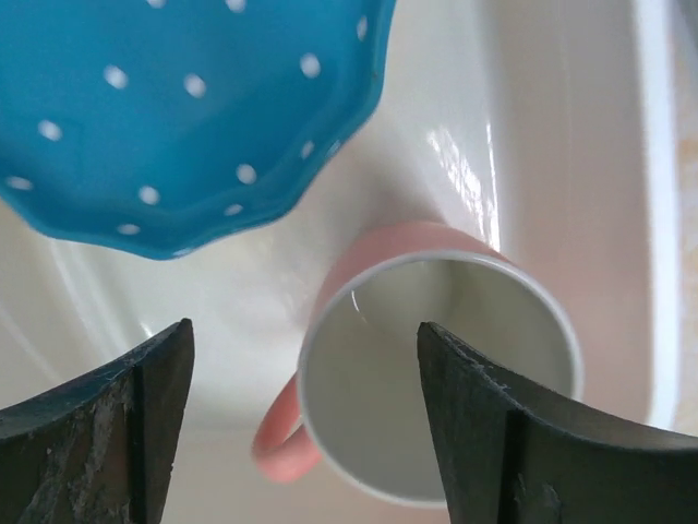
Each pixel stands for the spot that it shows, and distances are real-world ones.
> Work out how far the spot at pixel (371, 105) is from the spot at pixel (109, 395).
5 inches
> distance camera the spot at pixel (45, 201)
7 inches
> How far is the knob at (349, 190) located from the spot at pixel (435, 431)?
no knob visible
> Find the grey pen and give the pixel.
no grey pen in view
> Where along the depth axis is the tub floor at (564, 131), counting from the camera?
7 inches
